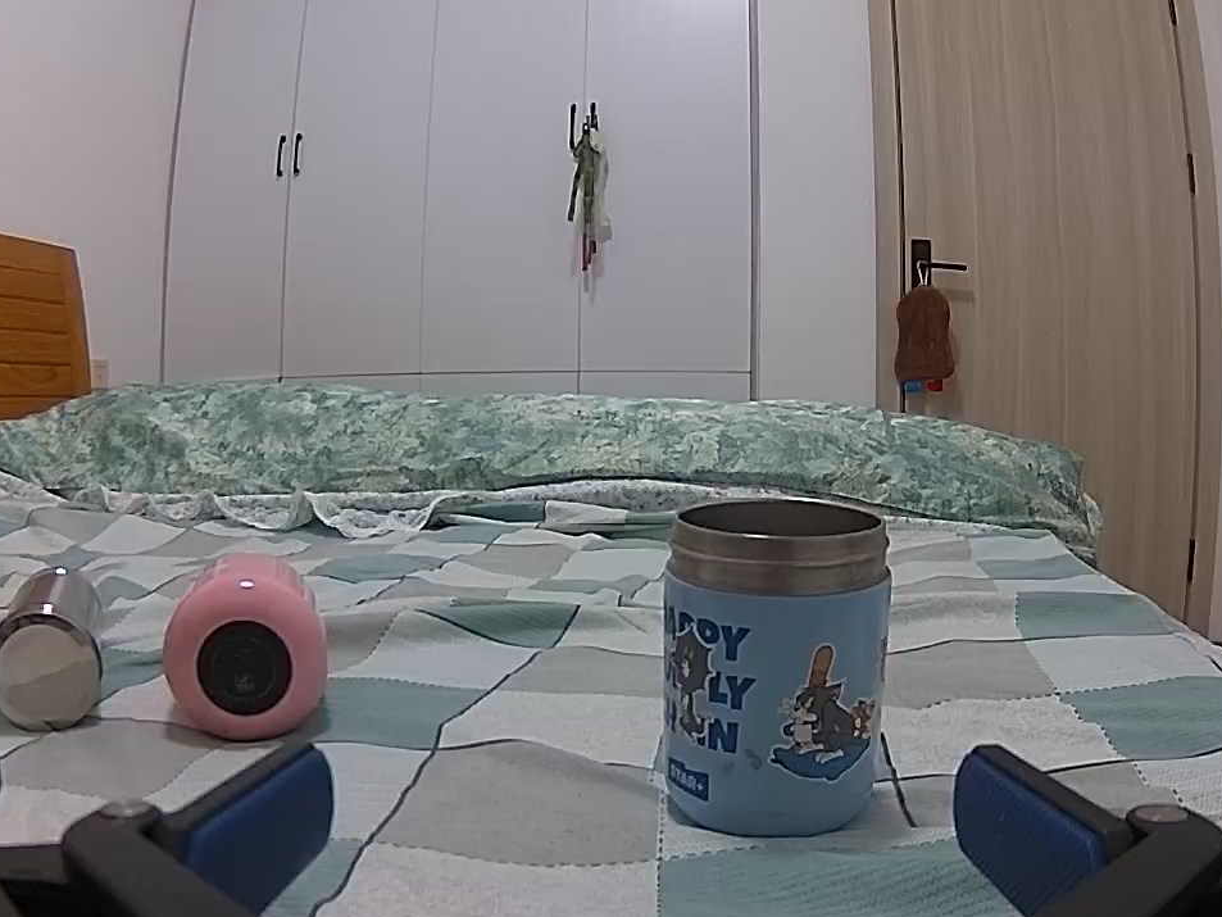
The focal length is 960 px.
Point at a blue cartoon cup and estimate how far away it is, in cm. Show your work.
Pixel: (777, 666)
Endpoints: (663, 663), (884, 672)
Span in pixels = sqrt((884 - 663)^2 + (672 - 663)^2) = 221 px
Actual span ≈ 7.7 cm
Distance = focal length * actual span / span in pixels = 960 * 7.7 / 221 = 33.4 cm
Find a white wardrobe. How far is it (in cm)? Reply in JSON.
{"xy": [467, 89], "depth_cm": 232.4}
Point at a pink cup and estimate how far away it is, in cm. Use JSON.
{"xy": [245, 649], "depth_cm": 40.2}
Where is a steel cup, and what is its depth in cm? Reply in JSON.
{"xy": [46, 647], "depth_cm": 39.8}
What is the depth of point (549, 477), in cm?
115.3
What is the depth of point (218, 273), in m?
2.482
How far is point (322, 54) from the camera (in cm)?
236.9
